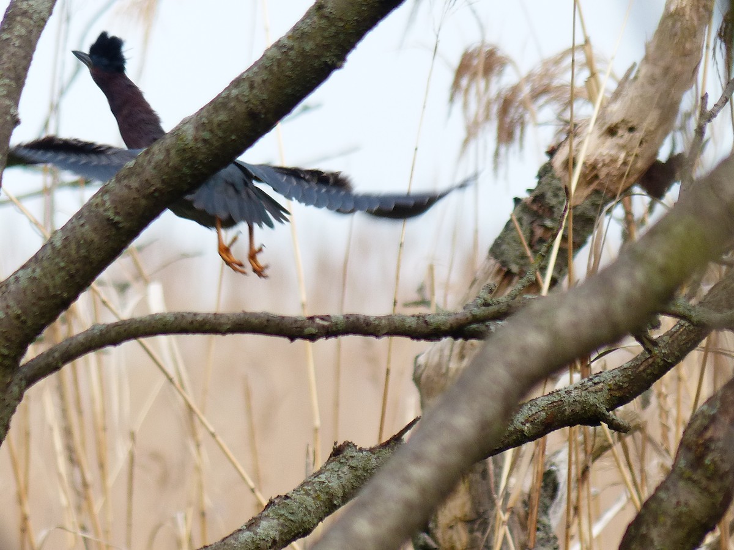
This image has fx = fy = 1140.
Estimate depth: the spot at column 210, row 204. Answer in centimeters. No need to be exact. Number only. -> 196
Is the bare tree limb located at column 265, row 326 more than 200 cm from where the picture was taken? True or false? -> False.
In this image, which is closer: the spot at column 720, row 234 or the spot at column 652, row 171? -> spot at column 720, row 234
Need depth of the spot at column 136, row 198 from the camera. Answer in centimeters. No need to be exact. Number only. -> 140
